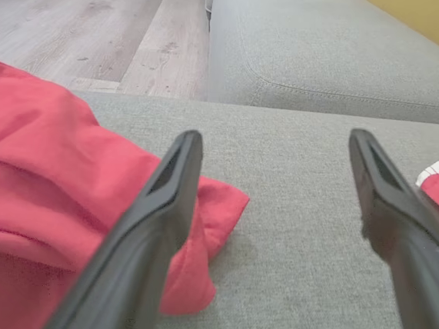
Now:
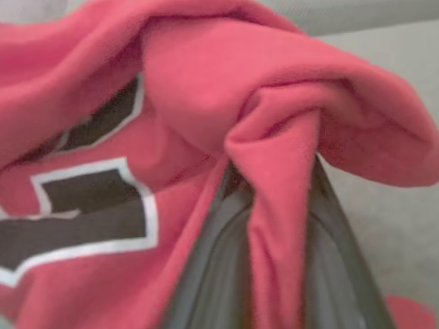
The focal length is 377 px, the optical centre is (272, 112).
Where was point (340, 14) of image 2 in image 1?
[371, 105]
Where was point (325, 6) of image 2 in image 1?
[359, 96]
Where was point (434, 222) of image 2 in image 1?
hidden
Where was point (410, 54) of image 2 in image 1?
[421, 141]
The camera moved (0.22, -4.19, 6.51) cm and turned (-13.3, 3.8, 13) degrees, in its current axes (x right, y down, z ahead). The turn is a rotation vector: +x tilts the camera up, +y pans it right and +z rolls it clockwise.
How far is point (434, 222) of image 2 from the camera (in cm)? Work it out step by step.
In image 1: hidden, so can't triangulate
Estimated depth ~ 18.1 cm
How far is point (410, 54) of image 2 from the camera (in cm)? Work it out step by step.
In image 1: (421, 141)
Lens distortion: small
With the camera's turn undone = (421, 141) rotated by (13.3, -3.8, -13) degrees = (388, 22)
Disparity in y = 22 - 54 = -32 px
Pixels from centre = 22 - 112 = -90 px
Depth = (focal length * move down - pixels from centre * move ahead) / disparity = (377 * (-4.19) - (-90) * 6.51) / (-32) = (-1579.63 - (-585.9)) / (-32) = -993.73 / (-32) = 31.1 cm
